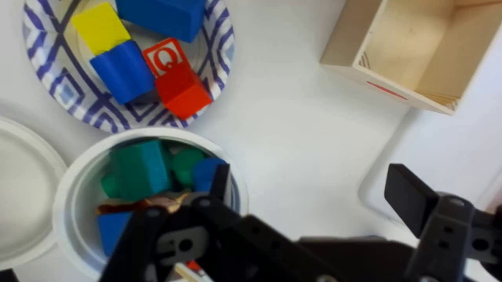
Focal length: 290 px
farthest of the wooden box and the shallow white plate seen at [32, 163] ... the wooden box
